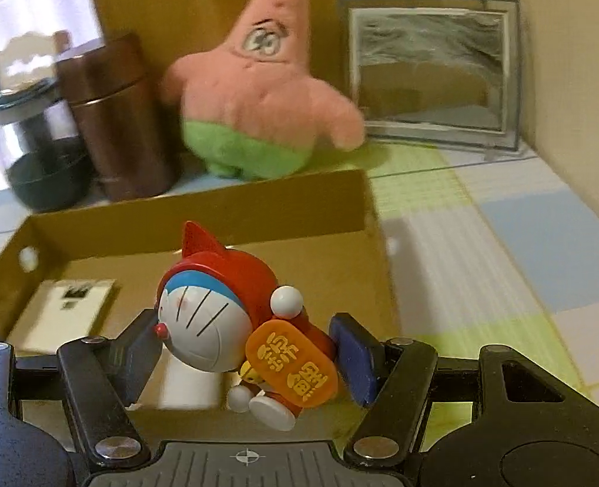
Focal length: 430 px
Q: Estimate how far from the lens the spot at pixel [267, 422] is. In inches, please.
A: 4.9 in
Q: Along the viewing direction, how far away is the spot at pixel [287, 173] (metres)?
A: 0.475 m
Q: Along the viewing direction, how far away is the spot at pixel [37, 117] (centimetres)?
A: 45.9 cm
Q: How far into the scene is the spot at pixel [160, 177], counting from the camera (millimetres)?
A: 508 mm
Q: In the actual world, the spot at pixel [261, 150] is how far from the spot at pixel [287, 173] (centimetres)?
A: 4.3 cm
